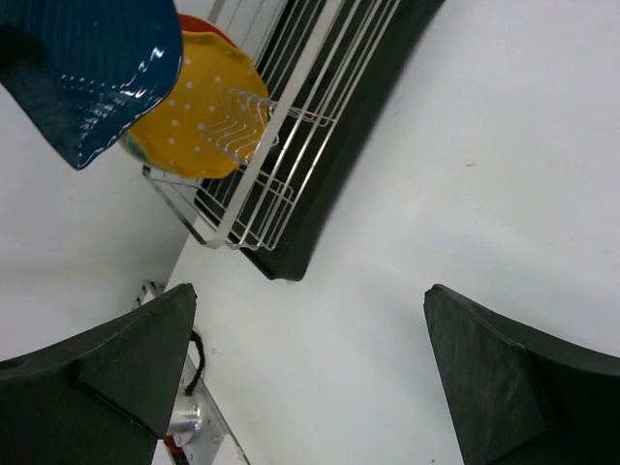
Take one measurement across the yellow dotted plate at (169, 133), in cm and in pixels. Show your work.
True size ≈ 19.2 cm
Edges: (171, 171), (237, 49)
Apparent size = √((237 - 171)² + (171 - 49)²) = 139 px
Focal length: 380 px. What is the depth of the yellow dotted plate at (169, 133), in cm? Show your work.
Distance from the camera = focal length · true size / apparent size = 380 · 19.2 / 139 = 52.5 cm
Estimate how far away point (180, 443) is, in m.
0.553
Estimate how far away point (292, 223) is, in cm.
45.3
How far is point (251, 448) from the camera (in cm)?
47.2
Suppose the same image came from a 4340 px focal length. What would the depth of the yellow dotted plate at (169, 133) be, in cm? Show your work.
Distance from the camera = focal length · true size / apparent size = 4340 · 19.2 / 139 = 599.5 cm
